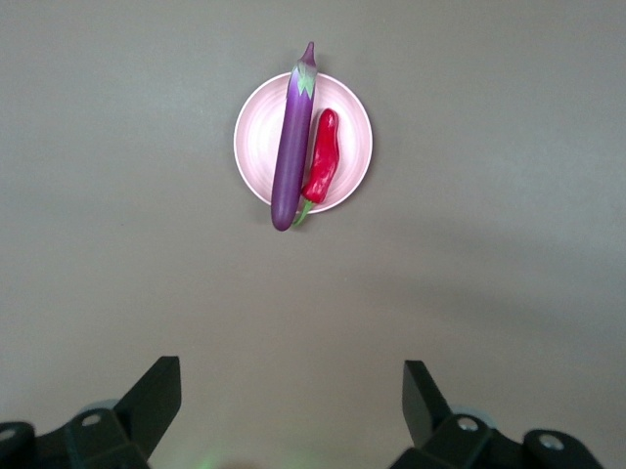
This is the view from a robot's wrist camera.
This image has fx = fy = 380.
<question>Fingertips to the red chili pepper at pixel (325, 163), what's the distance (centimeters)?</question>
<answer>Approximately 40 centimeters.</answer>
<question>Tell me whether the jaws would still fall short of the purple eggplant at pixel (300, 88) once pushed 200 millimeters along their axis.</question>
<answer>Yes.</answer>
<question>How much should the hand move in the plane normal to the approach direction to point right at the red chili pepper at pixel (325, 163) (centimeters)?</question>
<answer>2 centimeters right; 13 centimeters up.</answer>
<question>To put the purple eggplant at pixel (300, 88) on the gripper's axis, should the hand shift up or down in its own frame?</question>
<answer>Up.</answer>
